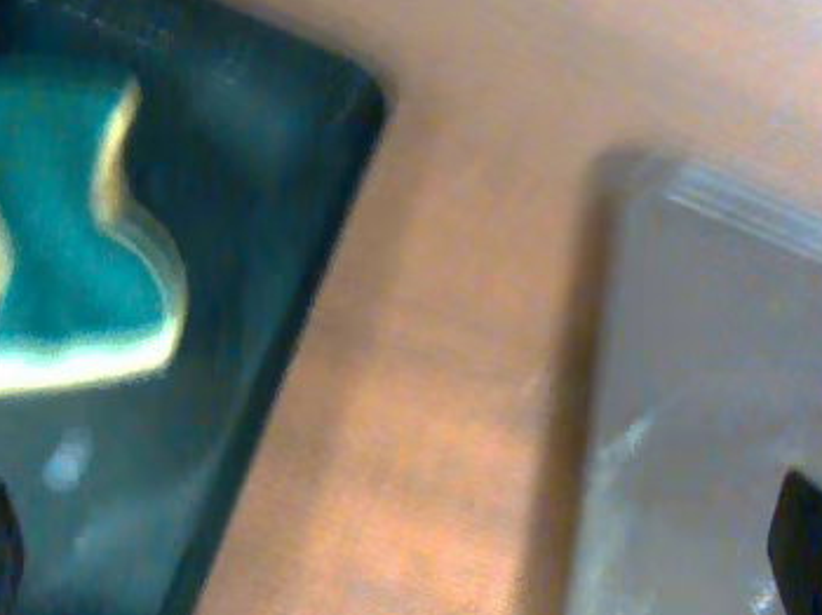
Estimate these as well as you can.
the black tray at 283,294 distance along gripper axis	21.3cm
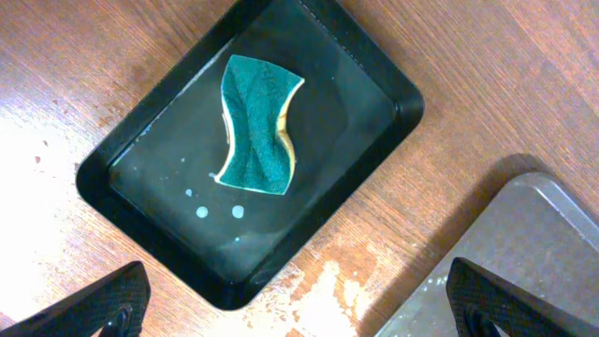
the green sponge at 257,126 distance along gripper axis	18.8cm
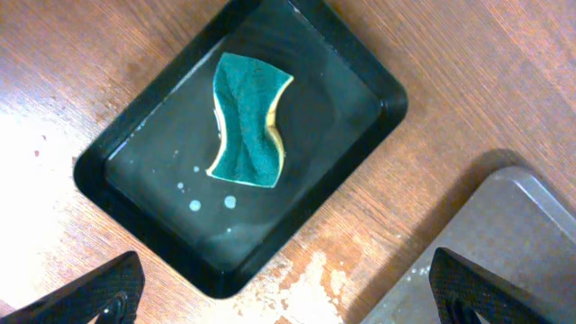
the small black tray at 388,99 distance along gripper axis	22.9cm
